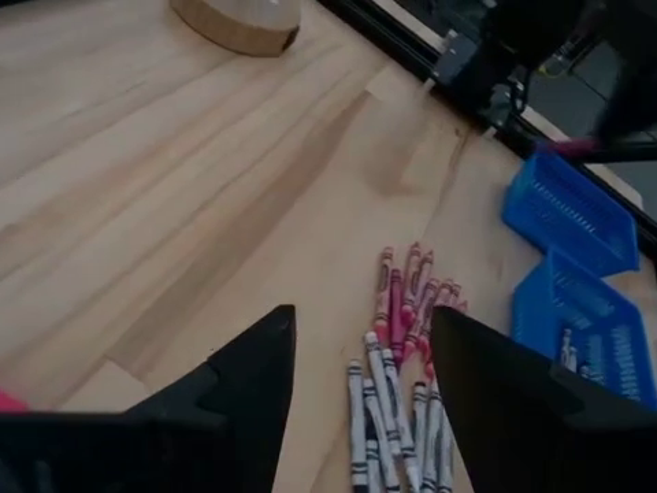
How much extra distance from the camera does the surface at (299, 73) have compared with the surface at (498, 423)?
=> 0.414 m
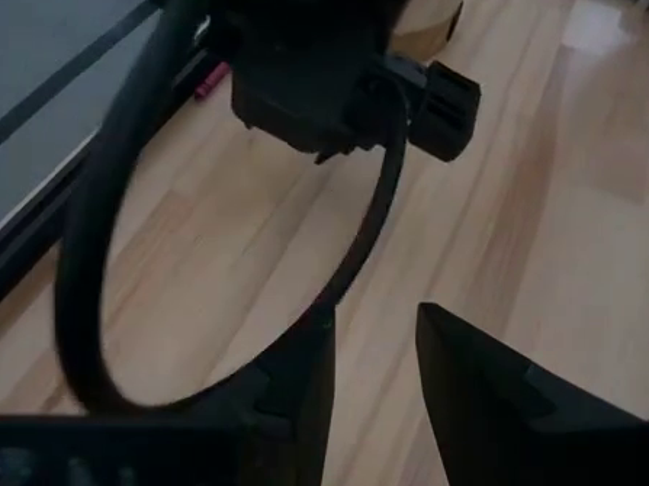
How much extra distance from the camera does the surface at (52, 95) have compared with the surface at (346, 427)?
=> 1.310 m
